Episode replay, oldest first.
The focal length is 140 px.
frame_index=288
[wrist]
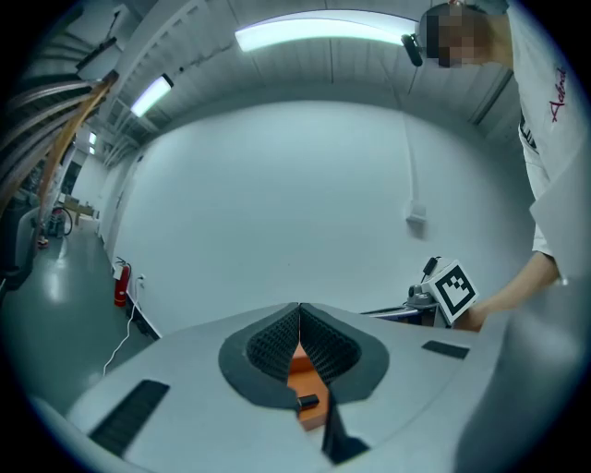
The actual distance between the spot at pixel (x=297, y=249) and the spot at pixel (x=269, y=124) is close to 935 mm.
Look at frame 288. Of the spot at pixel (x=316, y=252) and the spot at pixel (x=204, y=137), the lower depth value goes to the spot at pixel (x=316, y=252).
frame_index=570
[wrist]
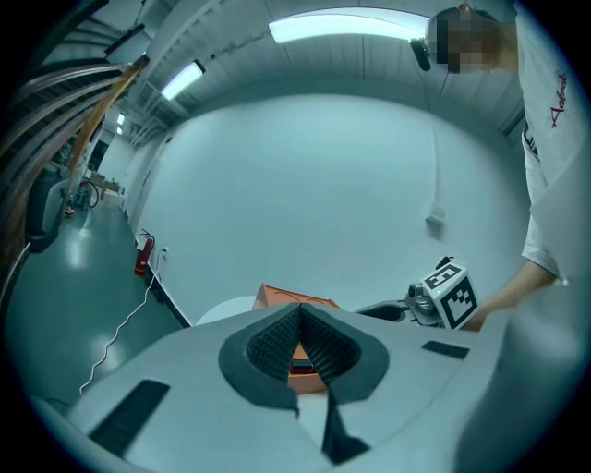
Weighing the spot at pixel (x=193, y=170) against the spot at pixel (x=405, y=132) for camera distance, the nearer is the spot at pixel (x=405, y=132).
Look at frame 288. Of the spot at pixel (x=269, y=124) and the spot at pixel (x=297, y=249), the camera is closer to the spot at pixel (x=297, y=249).
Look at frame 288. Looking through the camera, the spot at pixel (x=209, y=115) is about 1141 mm away.
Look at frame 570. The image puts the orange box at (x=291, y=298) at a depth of 366 mm.
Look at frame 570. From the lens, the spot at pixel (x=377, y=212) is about 603 mm away.
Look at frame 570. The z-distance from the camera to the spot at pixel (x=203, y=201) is 958 mm.
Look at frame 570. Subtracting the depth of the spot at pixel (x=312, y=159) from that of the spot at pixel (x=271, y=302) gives -467 mm.
